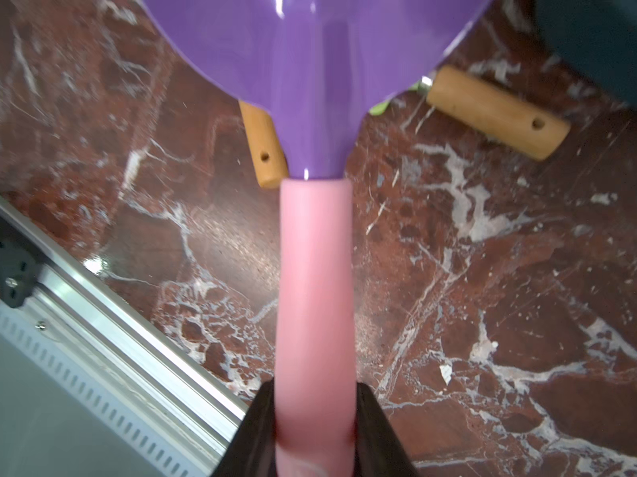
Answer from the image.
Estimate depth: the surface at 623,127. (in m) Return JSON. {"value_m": 0.180}
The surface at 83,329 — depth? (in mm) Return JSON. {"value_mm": 277}
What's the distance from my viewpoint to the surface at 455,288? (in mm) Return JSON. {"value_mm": 213}
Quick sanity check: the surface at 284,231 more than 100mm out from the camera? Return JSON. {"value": false}
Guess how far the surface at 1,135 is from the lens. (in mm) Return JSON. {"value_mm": 256}
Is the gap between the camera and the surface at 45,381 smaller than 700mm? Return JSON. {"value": true}
